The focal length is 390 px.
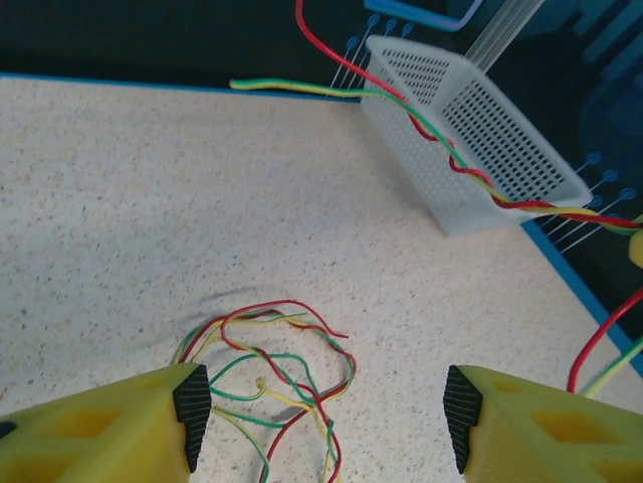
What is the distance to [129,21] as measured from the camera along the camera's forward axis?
1.400ft

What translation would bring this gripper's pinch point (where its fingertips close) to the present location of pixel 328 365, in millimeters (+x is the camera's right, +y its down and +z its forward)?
(5, 79, 261)

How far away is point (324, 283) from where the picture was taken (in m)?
0.41

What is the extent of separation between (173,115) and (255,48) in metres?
0.15

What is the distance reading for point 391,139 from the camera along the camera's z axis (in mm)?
590

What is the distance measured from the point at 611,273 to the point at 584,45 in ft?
1.16

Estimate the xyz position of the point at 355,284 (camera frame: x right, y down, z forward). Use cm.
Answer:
(3.6, 4.7, 42.4)

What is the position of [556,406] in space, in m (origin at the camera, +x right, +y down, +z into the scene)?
(0.042, 0.030, 0.070)

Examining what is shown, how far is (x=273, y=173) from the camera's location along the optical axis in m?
0.47

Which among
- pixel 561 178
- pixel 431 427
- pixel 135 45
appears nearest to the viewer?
pixel 431 427

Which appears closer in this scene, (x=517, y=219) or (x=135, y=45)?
(x=135, y=45)

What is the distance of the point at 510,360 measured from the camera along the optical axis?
0.45 metres

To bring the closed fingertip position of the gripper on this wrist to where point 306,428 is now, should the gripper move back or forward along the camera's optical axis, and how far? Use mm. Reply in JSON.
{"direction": "forward", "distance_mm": 221}

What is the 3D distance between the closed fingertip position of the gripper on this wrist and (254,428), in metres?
0.24

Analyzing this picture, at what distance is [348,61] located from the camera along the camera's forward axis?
0.61 m

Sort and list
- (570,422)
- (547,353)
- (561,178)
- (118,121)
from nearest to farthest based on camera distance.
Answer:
1. (570,422)
2. (118,121)
3. (547,353)
4. (561,178)

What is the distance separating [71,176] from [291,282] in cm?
22.7

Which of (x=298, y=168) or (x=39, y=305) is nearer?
(x=39, y=305)

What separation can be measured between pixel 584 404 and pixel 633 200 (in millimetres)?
659

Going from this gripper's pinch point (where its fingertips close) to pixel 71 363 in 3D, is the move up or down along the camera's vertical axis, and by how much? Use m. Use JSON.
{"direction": "down", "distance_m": 0.052}

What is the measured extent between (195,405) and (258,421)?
0.24 metres

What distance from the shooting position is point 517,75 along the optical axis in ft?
2.23

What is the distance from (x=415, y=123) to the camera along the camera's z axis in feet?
1.71

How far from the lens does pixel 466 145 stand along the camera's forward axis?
0.71 m

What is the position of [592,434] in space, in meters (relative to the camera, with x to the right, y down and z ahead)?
(0.045, 0.032, 0.064)

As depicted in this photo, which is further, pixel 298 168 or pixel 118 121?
pixel 298 168

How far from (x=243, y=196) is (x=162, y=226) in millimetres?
97
